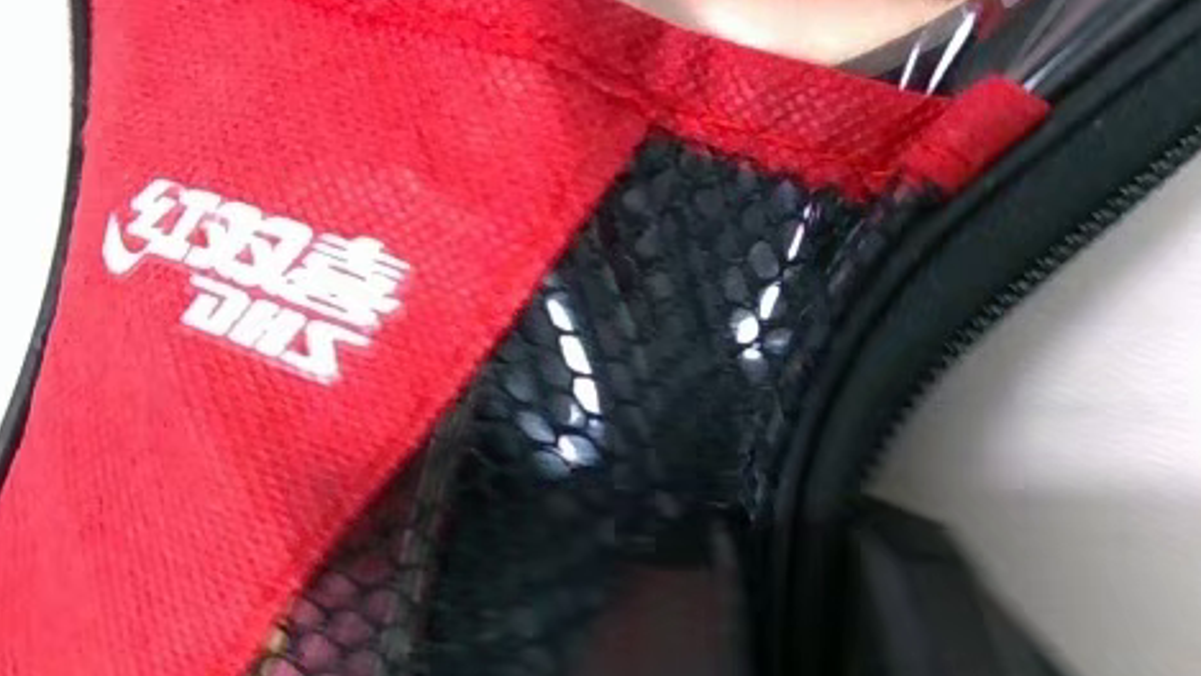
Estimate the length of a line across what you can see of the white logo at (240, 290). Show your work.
True size: about 1.4 cm
Endpoints: (221, 337), (273, 215)
Size in pixels = sqrt((273 - 221)^2 + (337 - 215)^2) = 133 px
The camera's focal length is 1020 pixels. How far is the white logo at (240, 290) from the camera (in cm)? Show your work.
Depth = focal length * true size / size in pixels = 1020 * 1.4 / 133 = 10.7 cm
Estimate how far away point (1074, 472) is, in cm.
10.0
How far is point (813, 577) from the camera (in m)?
0.09
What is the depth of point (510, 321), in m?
0.10
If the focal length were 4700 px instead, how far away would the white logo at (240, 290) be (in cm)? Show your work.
Depth = focal length * true size / size in pixels = 4700 * 1.4 / 133 = 49.5 cm
